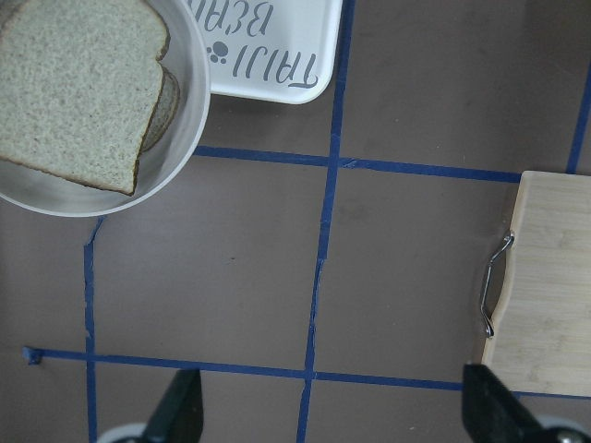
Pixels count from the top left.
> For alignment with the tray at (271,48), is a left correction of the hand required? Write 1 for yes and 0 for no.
1
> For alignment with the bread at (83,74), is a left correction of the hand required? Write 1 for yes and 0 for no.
1
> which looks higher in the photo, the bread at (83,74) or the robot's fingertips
The bread at (83,74).
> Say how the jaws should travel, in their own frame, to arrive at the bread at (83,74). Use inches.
Left by 5.4 inches, up by 5.2 inches, forward by 4.2 inches.
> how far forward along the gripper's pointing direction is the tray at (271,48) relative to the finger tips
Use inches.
10.3 inches.
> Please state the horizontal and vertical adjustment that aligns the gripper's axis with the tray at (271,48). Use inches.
Left by 1.4 inches, up by 7.5 inches.
